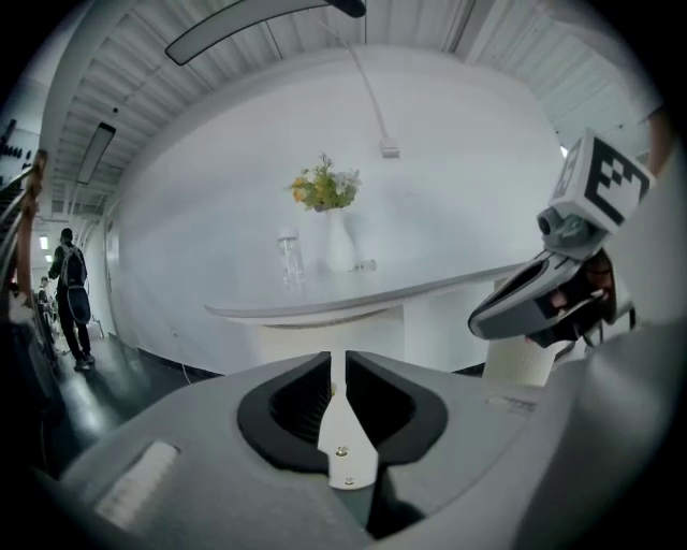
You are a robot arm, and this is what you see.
* **sensor-to-spot at pixel (467, 349) distance:** 0.73 meters.
* **lens-to-spot at pixel (229, 368) distance:** 0.86 meters.
* **sensor-to-spot at pixel (404, 155) distance:** 0.72 meters.
* **the spot at pixel (469, 345) range from camera:** 0.73 meters.
* **the spot at pixel (408, 234) distance to camera:** 0.74 meters.
* **depth of the spot at pixel (383, 127):** 0.71 meters.
* **camera-to-spot at pixel (429, 144) distance:** 0.70 meters.
